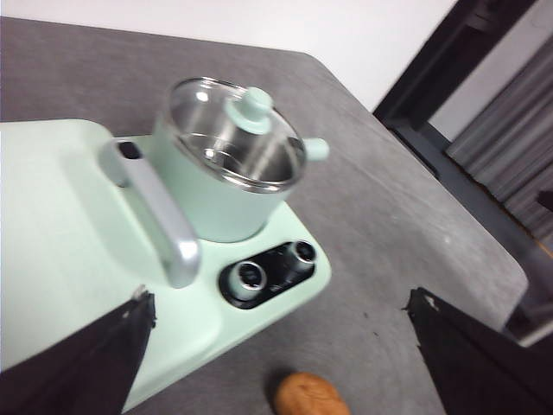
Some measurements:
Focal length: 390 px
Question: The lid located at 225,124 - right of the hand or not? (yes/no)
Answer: no

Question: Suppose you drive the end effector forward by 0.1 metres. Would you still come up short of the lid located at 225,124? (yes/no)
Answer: yes

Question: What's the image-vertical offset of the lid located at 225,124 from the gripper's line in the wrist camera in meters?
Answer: The lid located at 225,124 is 0.012 metres up.

